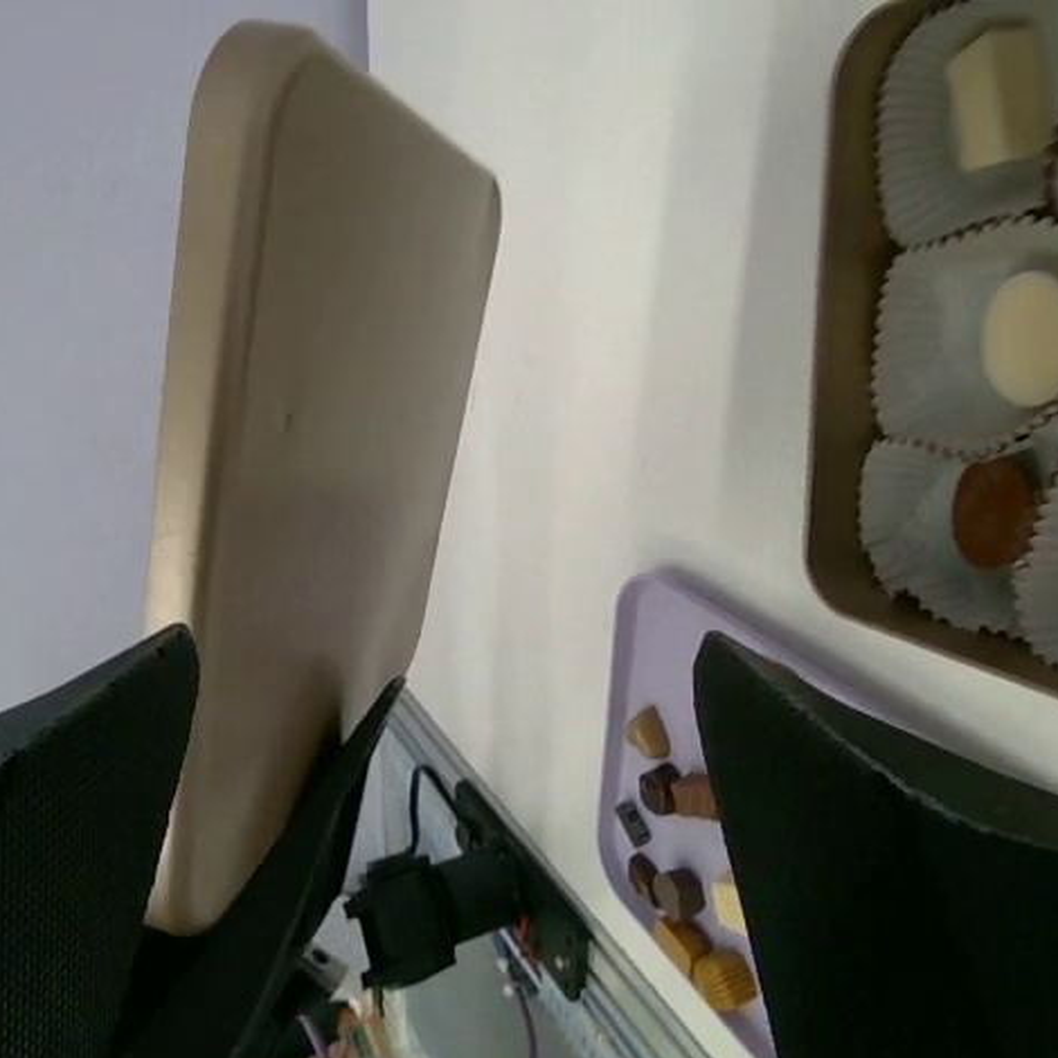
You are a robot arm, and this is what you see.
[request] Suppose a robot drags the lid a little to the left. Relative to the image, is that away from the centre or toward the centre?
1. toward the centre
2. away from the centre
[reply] 2
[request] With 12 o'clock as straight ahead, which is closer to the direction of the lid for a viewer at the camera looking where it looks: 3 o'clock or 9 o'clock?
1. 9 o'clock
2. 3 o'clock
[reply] 1
